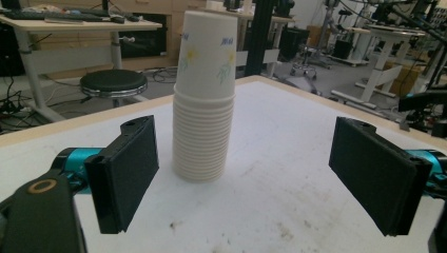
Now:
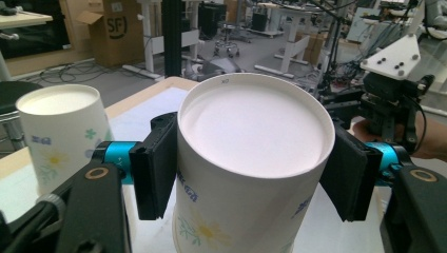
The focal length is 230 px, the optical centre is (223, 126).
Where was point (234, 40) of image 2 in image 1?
[312, 64]
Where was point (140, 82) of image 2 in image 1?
hidden
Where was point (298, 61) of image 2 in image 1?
[384, 93]
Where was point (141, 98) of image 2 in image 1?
hidden
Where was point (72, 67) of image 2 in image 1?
[163, 71]
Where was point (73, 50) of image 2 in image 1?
[167, 57]
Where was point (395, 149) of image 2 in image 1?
on the gripper
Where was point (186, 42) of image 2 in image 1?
[266, 59]
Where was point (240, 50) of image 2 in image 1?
[318, 74]
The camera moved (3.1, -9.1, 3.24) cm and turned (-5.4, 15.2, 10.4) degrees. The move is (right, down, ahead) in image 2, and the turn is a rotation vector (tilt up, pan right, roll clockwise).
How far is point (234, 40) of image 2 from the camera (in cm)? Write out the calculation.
In image 1: (312, 64)
Lens distortion: small
Corrected for the turn = (312, 64) rotated by (5.4, -15.2, -10.4) degrees = (235, 35)
Shift in y = 35 - 40 = -5 px, too small to triangulate
Estimated depth ≈ 409.6 cm
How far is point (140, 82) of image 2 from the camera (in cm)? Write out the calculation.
In image 1: hidden, so can't triangulate
Estimated depth ≈ 217.0 cm
